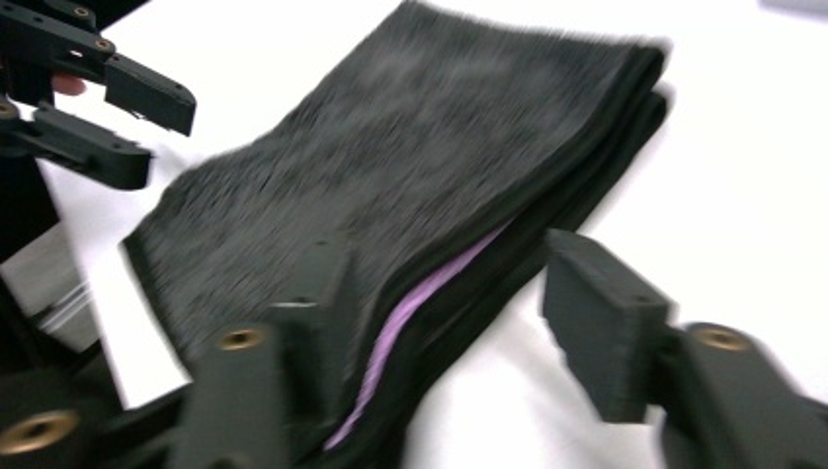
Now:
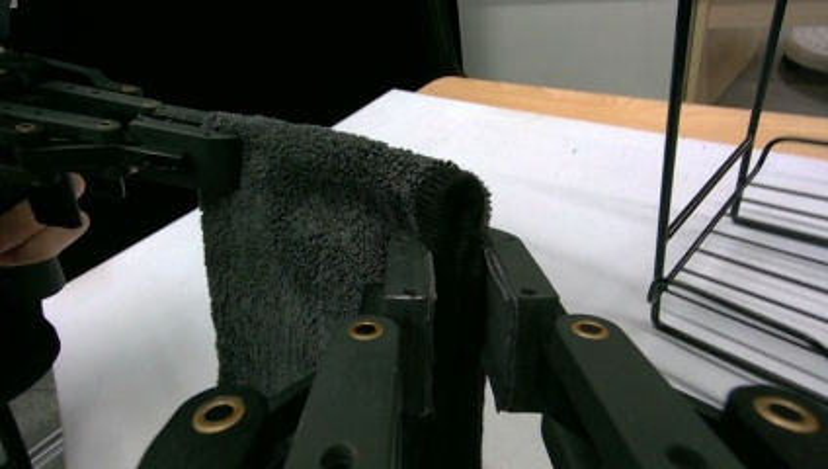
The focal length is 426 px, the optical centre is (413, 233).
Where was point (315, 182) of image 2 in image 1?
moved
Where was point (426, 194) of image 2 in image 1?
moved
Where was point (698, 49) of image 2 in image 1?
out of view
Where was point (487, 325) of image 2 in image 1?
on the gripper
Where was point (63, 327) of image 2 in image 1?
hidden
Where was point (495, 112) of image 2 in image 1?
out of view
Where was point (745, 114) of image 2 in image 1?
out of view
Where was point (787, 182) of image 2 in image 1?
out of view
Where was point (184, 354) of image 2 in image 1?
hidden
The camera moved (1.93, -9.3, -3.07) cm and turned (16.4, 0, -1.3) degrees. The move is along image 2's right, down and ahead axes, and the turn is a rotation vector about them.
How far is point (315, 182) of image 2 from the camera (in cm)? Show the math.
In image 1: it moved, so can't triangulate
Estimated depth: about 12.7 cm
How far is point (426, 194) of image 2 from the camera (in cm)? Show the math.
In image 1: it moved, so can't triangulate
Estimated depth: about 8.9 cm
